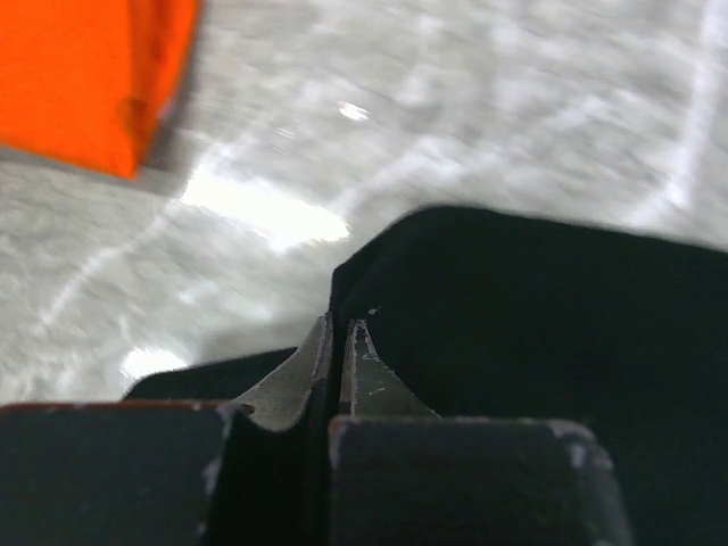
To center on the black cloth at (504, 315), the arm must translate right.
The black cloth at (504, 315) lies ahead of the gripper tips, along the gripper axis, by 2.5 cm.
